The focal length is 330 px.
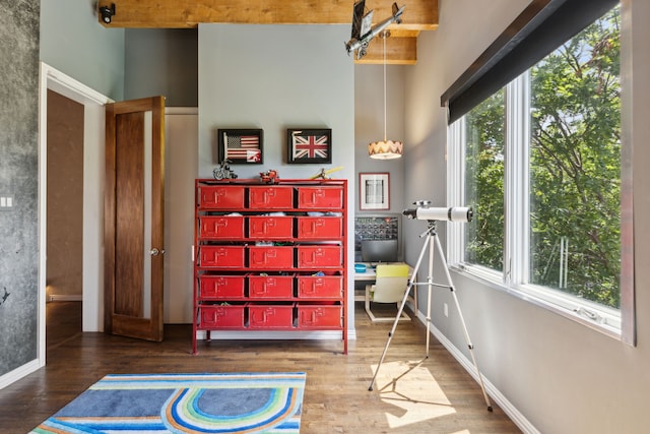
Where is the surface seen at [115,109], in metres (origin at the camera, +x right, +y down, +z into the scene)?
(-2.21, -1.14, 3.53)

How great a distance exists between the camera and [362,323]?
384cm

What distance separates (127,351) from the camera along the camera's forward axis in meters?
3.08

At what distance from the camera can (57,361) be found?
2.85 meters

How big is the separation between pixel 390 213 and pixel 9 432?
13.7 ft

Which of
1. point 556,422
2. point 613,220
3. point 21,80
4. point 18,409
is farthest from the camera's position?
point 21,80

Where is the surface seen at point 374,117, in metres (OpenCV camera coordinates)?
(0.71, -1.43, 4.80)

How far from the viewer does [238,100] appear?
3395mm

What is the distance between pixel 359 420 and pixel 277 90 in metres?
2.95

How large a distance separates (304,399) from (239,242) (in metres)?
1.52

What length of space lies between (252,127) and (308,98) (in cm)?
64

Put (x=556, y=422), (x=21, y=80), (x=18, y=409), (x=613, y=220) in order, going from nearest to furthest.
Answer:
(x=613, y=220)
(x=556, y=422)
(x=18, y=409)
(x=21, y=80)

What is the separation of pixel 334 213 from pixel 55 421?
244cm

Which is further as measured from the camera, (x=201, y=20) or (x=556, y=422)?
(x=201, y=20)

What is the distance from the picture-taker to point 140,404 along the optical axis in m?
2.20

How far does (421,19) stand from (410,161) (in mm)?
1666

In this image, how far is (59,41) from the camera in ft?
9.70

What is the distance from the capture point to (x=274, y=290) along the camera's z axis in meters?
3.06

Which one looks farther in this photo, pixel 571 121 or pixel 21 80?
pixel 21 80

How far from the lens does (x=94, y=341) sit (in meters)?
3.32

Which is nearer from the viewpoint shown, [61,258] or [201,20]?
[201,20]

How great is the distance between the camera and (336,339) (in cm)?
335

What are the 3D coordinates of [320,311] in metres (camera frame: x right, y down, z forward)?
(-0.04, 0.87, 3.07)
